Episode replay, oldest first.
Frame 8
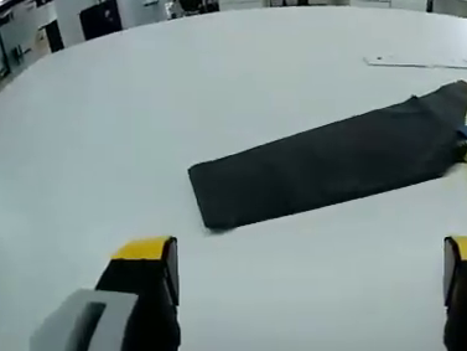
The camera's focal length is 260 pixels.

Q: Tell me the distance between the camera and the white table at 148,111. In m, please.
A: The image puts the white table at 148,111 at a depth of 0.400 m.
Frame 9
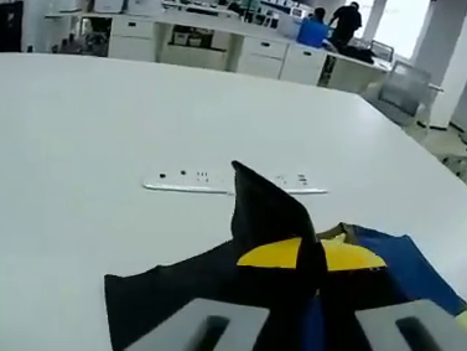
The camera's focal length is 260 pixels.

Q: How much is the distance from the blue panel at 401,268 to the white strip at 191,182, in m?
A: The blue panel at 401,268 and the white strip at 191,182 are 0.318 m apart.
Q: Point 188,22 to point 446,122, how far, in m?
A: distance from point 188,22 to point 446,122 is roughly 4.300 m
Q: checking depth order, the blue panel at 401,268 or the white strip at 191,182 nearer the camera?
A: Of the blue panel at 401,268 and the white strip at 191,182, the camera is closer to the blue panel.
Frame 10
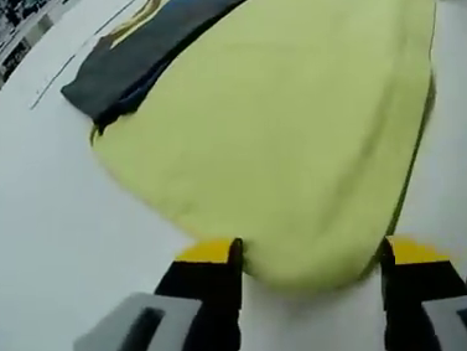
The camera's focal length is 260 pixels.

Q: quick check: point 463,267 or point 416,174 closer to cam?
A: Comparing how far point 463,267 and point 416,174 are from the camera, the nearer is point 463,267.
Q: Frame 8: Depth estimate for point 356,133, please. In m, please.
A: Relative to the camera, point 356,133 sits at a depth of 0.278 m.
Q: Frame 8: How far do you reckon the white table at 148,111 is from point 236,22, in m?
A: As the crow flies, the white table at 148,111 to point 236,22 is 0.534 m.
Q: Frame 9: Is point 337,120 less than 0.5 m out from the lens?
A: no
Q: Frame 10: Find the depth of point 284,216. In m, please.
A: Along the camera's viewing axis, point 284,216 is 0.136 m out.
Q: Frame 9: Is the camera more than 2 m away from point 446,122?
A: yes
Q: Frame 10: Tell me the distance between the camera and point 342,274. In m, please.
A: The distance between the lens and point 342,274 is 0.113 m.
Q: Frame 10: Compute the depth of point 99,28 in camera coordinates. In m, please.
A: Looking through the camera, point 99,28 is about 0.400 m away.
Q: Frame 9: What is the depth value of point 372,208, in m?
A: Point 372,208 has a depth from the camera of 0.389 m.
